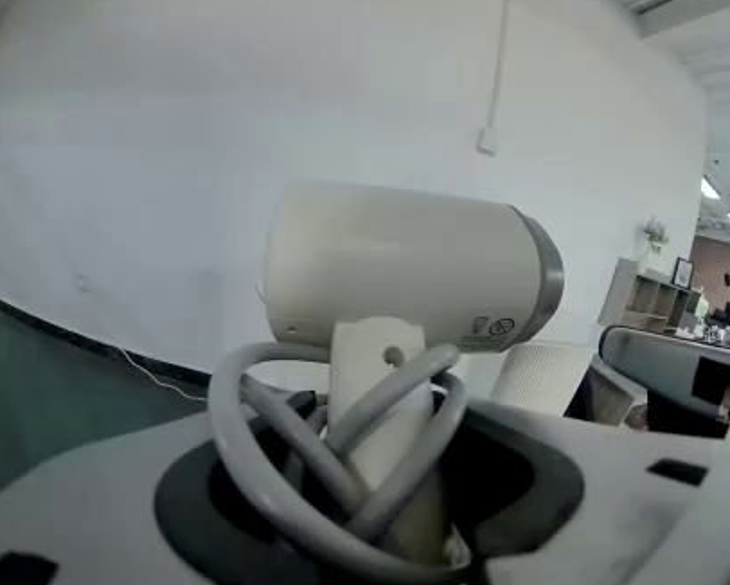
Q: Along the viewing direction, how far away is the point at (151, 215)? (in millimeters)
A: 928 millimeters
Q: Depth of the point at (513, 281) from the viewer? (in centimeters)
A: 10.3 centimeters
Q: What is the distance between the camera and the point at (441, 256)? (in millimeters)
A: 100 millimeters
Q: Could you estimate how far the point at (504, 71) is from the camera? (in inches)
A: 32.7 inches
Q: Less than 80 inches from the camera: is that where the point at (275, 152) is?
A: Yes
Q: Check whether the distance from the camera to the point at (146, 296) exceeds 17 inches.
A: Yes
